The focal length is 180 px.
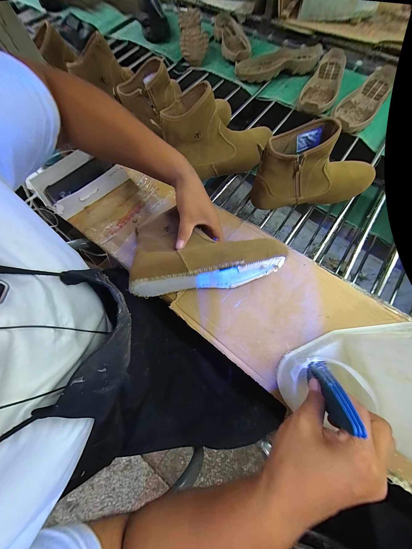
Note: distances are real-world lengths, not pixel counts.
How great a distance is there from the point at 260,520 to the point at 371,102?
94.0cm

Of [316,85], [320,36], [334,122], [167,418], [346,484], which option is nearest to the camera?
[346,484]

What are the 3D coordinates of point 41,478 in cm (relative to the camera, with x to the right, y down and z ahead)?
(-15.1, 18.8, 16.1)

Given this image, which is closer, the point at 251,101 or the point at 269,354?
the point at 269,354

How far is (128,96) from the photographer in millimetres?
395

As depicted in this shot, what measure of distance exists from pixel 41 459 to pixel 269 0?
1.361m

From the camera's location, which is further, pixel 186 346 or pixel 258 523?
pixel 186 346

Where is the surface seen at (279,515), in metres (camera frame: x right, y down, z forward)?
(0.062, 0.203, 0.148)

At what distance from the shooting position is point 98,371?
217mm

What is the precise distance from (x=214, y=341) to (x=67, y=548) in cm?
25.0

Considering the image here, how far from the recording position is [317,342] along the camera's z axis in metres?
0.289

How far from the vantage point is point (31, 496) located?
0.496ft

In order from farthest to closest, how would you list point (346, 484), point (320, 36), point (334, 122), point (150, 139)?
point (320, 36) > point (334, 122) > point (150, 139) > point (346, 484)

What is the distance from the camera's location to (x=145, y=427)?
1.183ft

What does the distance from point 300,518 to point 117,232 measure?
0.480 m

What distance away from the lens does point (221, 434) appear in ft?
1.229

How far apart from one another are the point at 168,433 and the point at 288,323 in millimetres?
334

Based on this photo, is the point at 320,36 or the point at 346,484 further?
the point at 320,36

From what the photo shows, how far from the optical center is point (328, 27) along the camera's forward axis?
0.615 m

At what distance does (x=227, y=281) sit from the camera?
0.293 meters

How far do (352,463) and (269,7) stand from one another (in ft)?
4.343

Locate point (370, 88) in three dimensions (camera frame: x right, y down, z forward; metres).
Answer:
(0.503, -0.569, 0.536)

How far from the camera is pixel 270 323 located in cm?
31.7
